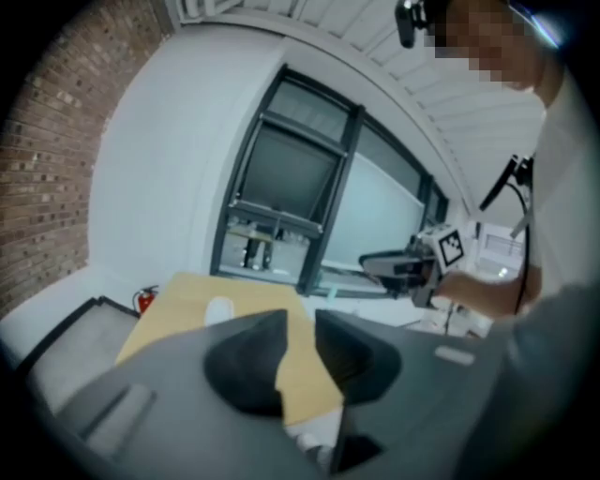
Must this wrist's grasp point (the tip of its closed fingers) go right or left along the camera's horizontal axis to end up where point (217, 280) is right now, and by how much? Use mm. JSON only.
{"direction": "left", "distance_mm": 430}

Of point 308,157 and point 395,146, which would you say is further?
point 395,146

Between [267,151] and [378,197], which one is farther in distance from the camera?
[378,197]

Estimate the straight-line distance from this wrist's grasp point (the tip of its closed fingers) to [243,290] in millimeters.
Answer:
641

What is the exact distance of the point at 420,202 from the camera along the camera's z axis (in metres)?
1.893

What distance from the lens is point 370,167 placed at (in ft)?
4.892

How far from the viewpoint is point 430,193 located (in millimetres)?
1879

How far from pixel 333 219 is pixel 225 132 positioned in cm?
111.6

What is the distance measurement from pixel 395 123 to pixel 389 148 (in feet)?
1.290

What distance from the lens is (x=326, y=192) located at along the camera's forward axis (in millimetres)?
1402

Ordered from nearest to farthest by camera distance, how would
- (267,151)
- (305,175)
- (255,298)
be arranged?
(255,298) < (267,151) < (305,175)

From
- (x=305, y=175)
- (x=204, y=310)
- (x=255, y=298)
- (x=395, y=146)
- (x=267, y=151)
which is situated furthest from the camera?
(x=395, y=146)

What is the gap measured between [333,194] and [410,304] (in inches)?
92.47

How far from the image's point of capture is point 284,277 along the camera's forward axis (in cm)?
165.6

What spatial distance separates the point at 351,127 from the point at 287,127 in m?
0.760

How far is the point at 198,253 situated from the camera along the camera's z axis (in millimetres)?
805

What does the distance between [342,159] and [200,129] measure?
1.221m

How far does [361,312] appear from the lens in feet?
4.810

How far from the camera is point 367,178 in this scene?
1.512 meters

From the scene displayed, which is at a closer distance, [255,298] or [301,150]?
[255,298]

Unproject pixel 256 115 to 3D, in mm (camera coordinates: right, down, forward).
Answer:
(-379, -1027, 913)

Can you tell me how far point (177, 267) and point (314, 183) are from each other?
142.5 centimetres

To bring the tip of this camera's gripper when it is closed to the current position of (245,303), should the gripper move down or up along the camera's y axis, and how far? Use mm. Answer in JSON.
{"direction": "down", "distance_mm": 218}

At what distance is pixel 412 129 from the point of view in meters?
1.244

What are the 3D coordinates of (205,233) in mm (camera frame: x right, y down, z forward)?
(-623, -40, 809)

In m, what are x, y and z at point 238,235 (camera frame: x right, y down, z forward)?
(-0.777, -0.053, 1.636)

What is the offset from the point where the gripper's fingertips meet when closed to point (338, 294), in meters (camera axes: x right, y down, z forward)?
(0.443, 0.626, 1.548)
